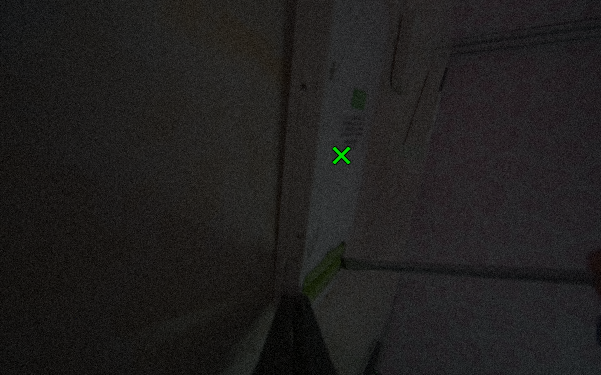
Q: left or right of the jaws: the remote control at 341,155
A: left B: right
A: B: right
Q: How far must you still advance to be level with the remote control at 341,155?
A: 2.3 cm
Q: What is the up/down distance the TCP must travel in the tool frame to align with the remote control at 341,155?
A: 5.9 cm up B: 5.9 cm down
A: A: 5.9 cm up
